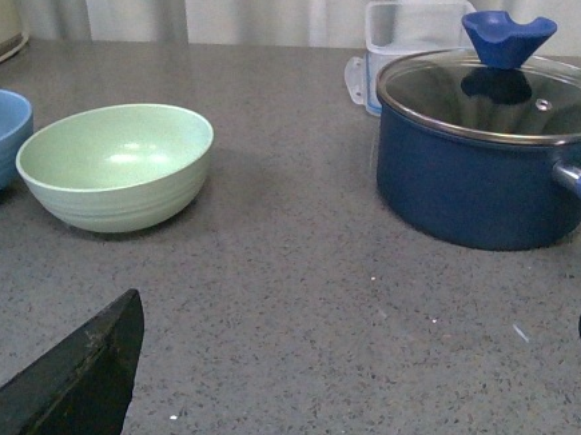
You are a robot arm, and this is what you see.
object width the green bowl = 13 centimeters
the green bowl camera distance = 44 centimeters
